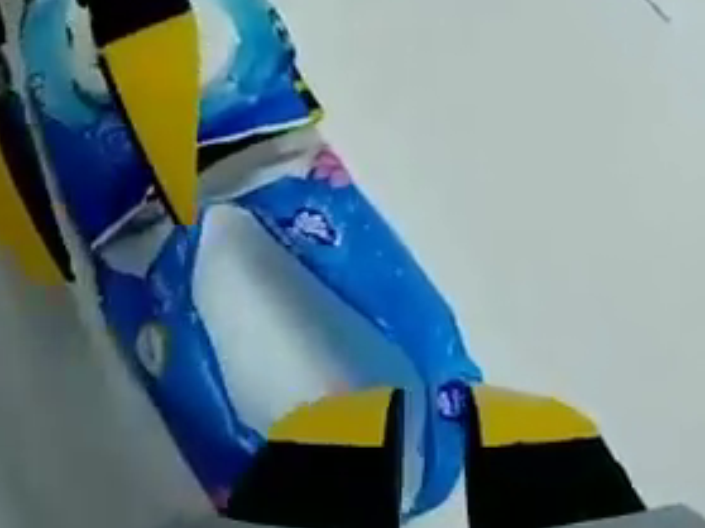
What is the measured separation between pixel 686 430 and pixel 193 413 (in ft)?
0.67

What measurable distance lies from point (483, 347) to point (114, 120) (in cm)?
17.2

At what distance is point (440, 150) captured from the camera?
23.6 centimetres

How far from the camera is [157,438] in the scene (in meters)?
0.19

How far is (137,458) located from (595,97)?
27.9 centimetres

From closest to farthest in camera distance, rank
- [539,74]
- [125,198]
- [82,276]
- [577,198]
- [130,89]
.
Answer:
[130,89], [125,198], [82,276], [577,198], [539,74]

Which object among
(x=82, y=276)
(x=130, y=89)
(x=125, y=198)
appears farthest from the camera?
(x=82, y=276)

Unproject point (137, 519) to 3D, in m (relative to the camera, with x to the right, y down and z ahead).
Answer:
(-0.084, 0.101, 0.178)

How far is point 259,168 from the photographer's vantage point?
0.576ft

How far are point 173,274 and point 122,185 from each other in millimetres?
49

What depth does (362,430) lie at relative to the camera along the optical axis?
9.3 centimetres

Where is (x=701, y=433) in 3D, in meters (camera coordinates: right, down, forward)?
(0.154, 0.088, 0.200)

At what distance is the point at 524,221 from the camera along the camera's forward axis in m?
0.23

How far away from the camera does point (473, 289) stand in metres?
0.22

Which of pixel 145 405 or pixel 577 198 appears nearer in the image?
pixel 145 405

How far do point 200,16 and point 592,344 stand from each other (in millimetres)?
218

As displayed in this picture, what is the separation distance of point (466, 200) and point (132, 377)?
0.16m

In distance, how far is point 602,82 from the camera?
25.8 cm

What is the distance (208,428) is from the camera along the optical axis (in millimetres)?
143

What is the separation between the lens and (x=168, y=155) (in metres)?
0.11

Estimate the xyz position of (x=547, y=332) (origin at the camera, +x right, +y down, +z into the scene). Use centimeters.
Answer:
(8.0, 3.1, 21.3)

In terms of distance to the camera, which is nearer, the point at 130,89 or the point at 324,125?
the point at 130,89

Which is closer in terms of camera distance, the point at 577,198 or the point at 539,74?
the point at 577,198
